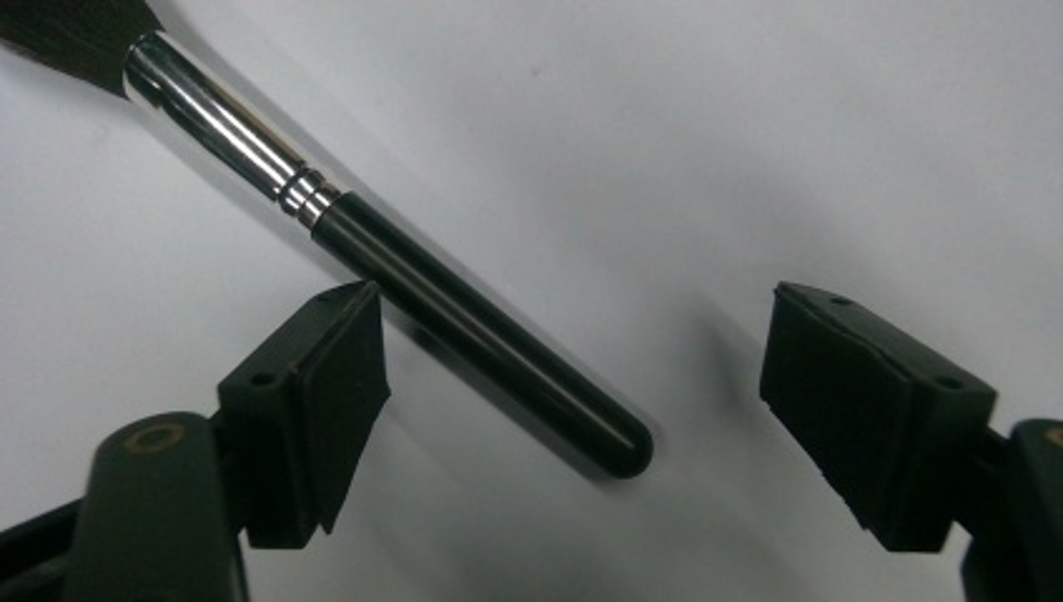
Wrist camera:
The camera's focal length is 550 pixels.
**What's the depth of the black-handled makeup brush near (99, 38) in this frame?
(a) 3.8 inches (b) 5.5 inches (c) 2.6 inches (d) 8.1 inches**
a

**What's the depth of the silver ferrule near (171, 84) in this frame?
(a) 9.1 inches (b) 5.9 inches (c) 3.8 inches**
c

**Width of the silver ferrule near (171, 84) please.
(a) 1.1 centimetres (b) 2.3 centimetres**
a

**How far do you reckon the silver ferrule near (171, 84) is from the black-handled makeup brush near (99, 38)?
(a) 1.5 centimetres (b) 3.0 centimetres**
a

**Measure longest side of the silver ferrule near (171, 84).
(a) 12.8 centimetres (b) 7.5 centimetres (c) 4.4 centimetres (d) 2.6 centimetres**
c

